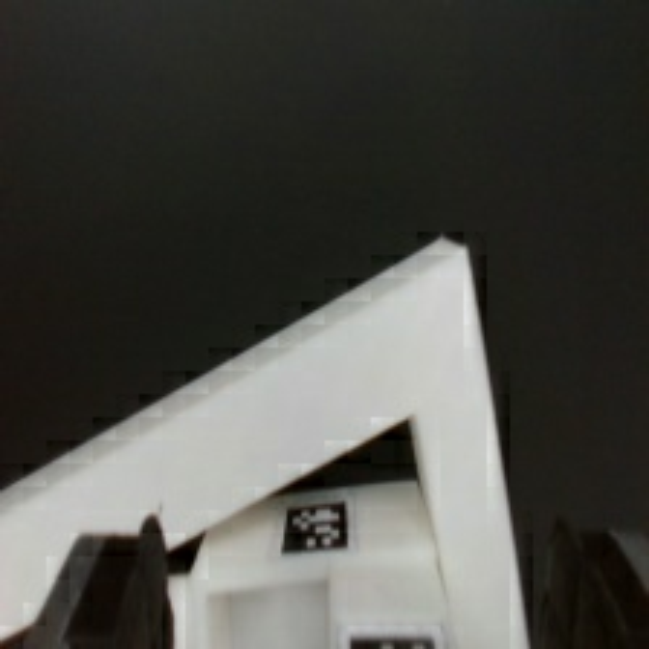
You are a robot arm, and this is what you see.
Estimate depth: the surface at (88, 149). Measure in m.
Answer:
~0.147 metres.
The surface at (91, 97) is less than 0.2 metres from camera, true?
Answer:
Yes.
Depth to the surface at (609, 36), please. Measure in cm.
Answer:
~14.1 centimetres.
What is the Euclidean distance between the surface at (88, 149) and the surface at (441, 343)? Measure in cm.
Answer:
~11.5 centimetres.
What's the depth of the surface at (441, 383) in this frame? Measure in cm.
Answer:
~12.4 centimetres.
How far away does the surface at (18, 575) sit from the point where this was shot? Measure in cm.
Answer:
~13.3 centimetres.
